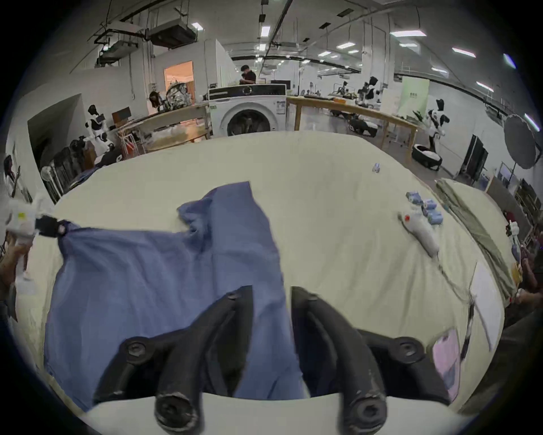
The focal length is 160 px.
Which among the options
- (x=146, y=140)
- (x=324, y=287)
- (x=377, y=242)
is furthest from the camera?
(x=146, y=140)

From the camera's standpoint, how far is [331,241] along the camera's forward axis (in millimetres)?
255

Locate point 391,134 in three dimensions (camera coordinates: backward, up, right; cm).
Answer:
(-341.7, 243.9, 351.9)

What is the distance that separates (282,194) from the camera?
1.138 ft

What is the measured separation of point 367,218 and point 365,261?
0.351 ft

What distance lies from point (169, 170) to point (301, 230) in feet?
1.575

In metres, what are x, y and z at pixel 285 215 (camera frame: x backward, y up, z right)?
(-0.300, 0.003, 0.026)

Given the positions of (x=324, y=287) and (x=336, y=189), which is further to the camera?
(x=336, y=189)

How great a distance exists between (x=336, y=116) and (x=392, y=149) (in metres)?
3.072

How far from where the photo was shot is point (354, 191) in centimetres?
36.1

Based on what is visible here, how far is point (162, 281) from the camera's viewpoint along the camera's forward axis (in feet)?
0.633

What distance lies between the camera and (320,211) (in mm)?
309

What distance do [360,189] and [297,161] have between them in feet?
0.684

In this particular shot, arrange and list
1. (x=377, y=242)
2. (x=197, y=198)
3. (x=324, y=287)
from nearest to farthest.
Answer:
(x=324, y=287), (x=377, y=242), (x=197, y=198)

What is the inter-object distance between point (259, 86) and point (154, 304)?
1318 mm

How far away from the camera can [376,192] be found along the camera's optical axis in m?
0.361

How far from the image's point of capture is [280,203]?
0.327m

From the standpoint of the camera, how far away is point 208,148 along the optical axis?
596 millimetres

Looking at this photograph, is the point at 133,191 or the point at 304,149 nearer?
the point at 133,191

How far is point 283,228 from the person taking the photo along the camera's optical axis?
278mm

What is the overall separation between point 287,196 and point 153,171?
50.5 cm

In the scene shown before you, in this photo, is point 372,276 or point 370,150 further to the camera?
point 370,150

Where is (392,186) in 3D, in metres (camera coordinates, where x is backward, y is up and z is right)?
(-0.389, 0.092, 0.362)
